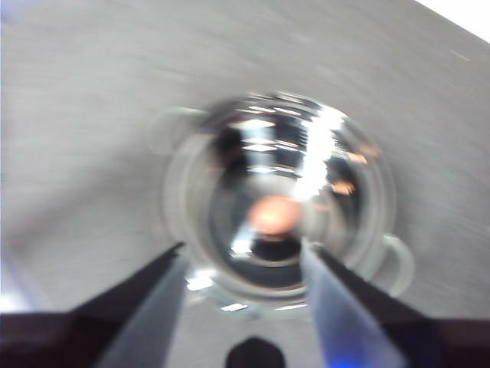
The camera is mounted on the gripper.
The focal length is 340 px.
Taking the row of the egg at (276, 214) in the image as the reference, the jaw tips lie below it.
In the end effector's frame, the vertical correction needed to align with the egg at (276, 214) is 10.9 cm down.
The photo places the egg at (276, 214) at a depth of 40.6 cm.
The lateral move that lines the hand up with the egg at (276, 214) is 2.9 cm right.
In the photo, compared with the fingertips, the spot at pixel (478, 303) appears lower.
